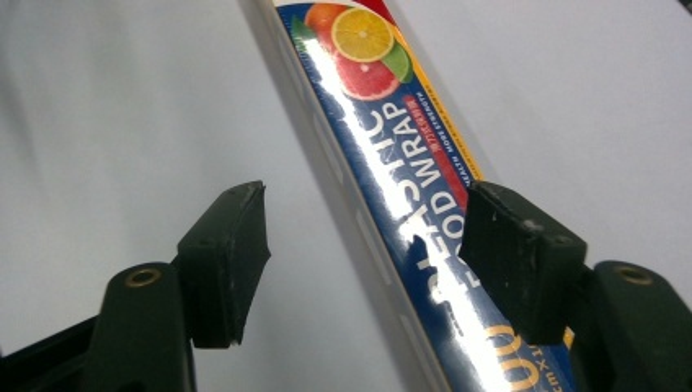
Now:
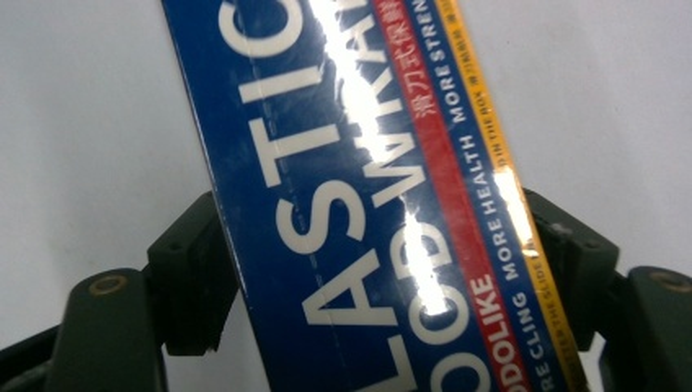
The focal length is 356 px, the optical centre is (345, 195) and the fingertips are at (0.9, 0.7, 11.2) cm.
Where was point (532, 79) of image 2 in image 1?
[497, 126]
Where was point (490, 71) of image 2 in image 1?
[471, 124]
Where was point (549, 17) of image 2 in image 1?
[501, 91]
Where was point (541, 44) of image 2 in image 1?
[499, 107]
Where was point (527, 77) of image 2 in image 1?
[494, 125]
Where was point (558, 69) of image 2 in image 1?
[512, 119]
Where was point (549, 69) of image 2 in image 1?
[506, 120]
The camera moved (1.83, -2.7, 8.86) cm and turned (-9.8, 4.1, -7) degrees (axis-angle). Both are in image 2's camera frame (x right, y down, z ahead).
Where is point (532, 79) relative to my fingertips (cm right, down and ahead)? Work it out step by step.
Match in image 1: (497, 126)
Lens distortion: small
With the camera's turn undone = (497, 126) rotated by (9.8, -4.1, 7) degrees = (485, 81)
Shift in x = 485 − 532 = -47 px
Pixels from centre = 485 − 345 = 140 px
Depth = (focal length × move right − pixels from centre × move ahead) ÷ shift = (356 × 1.83 − 140 × 8.86) ÷ (-47) = (651.48 − 1240.4) ÷ (-47) = -588.92 ÷ (-47) = 12.5 cm
Right of the camera = (x − centre x) × depth ÷ focal length = (532 − 345) × 12.5 ÷ 356 = 6.6 cm
Down from the camera = (y − centre y) × depth ÷ focal length = (79 − 195) × 12.5 ÷ 356 = -4.1 cm
Offset = (right, down, depth) − fingertips = (6.6, -4.1, 12.5) − (0.9, 0.7, 11.2) = (5.7, -4.8, 1.3) cm
Is that point where the fingertips would close? no
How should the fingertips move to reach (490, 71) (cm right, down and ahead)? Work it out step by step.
Match in image 1: (471, 124)
Lens distortion: small
With the camera's turn undone = (471, 124) rotated by (9.8, -4.1, 7) degrees = (460, 76)
Shift in x = 460 − 490 = -30 px
Pixels from centre = 460 − 345 = 115 px
Depth = (focal length × move right − pixels from centre × move ahead) ÷ shift = (356 × 1.83 − 115 × 8.86) ÷ (-30) = (651.48 − 1018.9) ÷ (-30) = -367.42 ÷ (-30) = 12.2 cm
Right of the camera = (x − centre x) × depth ÷ focal length = (490 − 345) × 12.2 ÷ 356 = 5.0 cm
Down from the camera = (y − centre y) × depth ÷ focal length = (71 − 195) × 12.2 ÷ 356 = -4.2 cm
Offset = (right, down, depth) − fingertips = (5.0, -4.2, 12.2) − (0.9, 0.7, 11.2) = (4.1, -4.9, 1.0) cm
Is that point where the fingertips would close? no
